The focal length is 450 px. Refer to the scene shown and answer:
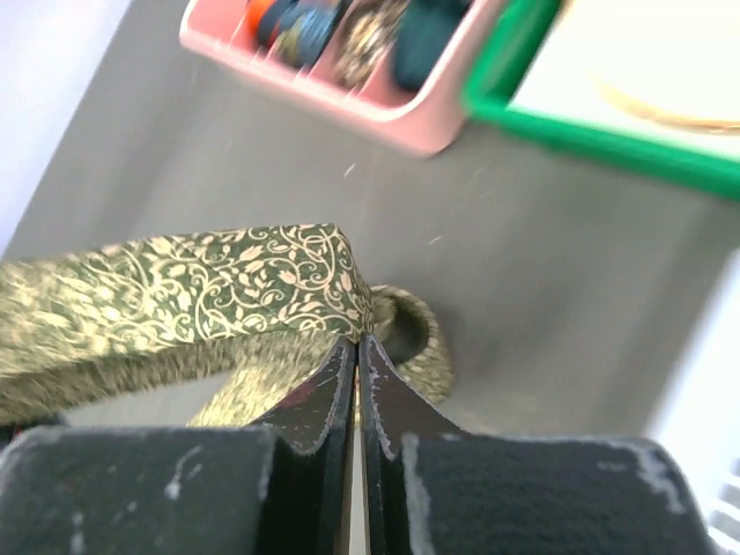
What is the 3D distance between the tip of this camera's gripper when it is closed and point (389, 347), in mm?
218

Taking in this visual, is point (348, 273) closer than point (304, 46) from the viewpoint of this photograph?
Yes

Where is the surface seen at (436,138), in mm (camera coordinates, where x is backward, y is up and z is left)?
(-357, 113, -53)

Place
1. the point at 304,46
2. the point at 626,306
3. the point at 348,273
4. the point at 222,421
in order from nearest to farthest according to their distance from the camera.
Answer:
the point at 348,273
the point at 626,306
the point at 304,46
the point at 222,421

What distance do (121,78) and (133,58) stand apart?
0.032 metres

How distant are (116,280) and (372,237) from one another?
27.7 centimetres

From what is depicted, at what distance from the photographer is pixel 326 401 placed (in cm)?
8.9

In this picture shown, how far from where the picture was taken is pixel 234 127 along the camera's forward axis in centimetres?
50.9

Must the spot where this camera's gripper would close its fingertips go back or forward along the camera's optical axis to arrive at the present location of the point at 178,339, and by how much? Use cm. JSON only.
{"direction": "back", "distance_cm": 1.9}

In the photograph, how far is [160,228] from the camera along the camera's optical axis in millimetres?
527

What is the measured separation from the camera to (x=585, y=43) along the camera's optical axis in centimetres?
31.7

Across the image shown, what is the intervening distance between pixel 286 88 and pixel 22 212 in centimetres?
60.2

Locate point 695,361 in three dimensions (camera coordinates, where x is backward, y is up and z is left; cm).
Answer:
(-27.3, -4.9, -19.8)

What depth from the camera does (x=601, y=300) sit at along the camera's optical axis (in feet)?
1.000

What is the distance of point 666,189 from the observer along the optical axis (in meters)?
0.302

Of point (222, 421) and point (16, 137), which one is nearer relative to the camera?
point (222, 421)

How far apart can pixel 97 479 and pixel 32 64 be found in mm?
881

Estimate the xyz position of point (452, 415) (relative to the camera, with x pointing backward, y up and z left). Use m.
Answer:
(-0.332, -0.098, -0.061)

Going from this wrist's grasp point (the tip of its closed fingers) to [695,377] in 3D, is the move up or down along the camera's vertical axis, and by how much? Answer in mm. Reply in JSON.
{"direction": "down", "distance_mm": 38}

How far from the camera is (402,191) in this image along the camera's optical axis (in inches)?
15.48

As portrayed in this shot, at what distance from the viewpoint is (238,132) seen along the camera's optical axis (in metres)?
0.503

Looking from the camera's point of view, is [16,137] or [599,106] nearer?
[599,106]

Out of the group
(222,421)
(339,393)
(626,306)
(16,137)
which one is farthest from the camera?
(16,137)

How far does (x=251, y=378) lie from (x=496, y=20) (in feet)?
1.138

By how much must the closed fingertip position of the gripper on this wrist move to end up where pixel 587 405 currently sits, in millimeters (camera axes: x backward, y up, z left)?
(-145, -61, -146)

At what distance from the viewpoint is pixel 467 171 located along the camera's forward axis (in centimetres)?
37.0

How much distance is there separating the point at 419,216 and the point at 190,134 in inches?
12.88
